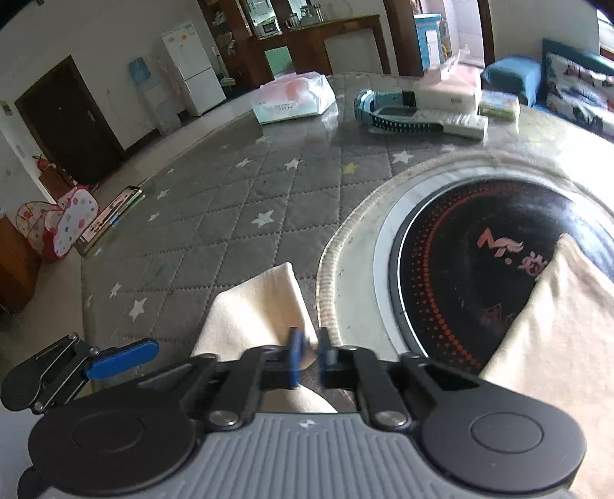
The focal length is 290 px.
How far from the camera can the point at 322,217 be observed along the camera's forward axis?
25.4cm

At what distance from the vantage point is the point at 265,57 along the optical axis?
9.349 feet

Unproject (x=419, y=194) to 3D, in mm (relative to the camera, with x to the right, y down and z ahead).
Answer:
(102, -66, 243)

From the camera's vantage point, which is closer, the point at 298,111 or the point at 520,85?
the point at 298,111

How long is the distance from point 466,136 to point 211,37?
475.4 cm

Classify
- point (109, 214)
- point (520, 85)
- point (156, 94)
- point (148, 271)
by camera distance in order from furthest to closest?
point (156, 94) → point (520, 85) → point (109, 214) → point (148, 271)

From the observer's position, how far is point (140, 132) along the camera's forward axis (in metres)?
3.535

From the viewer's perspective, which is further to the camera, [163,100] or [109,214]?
[163,100]

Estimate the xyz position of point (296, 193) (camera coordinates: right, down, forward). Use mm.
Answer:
(-12, -75, 290)

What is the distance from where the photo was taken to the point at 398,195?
248 millimetres

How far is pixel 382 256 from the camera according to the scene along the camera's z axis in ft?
0.694

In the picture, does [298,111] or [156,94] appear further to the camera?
[156,94]

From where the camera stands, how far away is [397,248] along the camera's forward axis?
212mm

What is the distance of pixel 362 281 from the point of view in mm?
202

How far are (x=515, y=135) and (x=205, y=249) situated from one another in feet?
1.304

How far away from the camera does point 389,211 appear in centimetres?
23.9

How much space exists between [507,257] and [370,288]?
4.33 inches

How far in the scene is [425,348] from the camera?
0.158 m

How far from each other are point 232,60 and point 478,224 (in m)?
4.611

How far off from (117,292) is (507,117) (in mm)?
563

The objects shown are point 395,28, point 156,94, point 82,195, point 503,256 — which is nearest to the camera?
point 503,256

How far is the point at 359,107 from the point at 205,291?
0.291 m

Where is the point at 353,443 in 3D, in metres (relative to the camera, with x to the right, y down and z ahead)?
(0.009, 0.035, 0.048)
